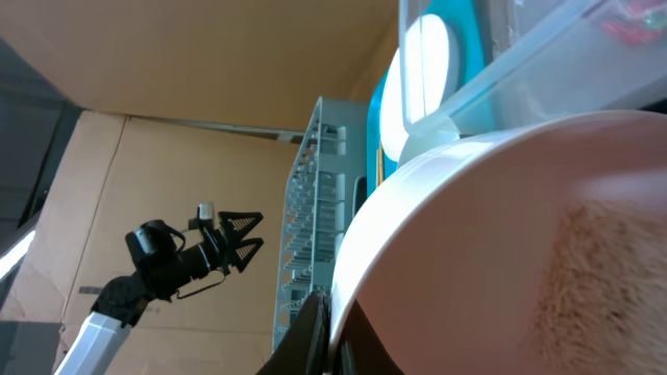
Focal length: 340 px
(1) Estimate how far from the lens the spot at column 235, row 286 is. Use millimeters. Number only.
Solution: 1060
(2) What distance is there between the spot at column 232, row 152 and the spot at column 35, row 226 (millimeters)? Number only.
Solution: 569
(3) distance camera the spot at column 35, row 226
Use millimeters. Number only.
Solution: 901
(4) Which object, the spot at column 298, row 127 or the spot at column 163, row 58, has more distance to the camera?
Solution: spot at column 298, row 127
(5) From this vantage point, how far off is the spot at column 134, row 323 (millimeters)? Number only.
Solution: 537
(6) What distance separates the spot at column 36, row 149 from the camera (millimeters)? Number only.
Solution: 2223
